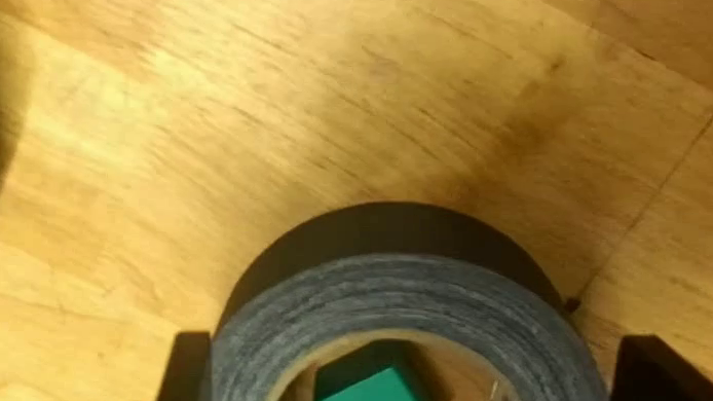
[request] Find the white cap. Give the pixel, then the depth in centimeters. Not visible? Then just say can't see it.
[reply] can't see it
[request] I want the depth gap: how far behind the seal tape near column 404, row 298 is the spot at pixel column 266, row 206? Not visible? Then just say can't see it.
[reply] ~4.4 cm
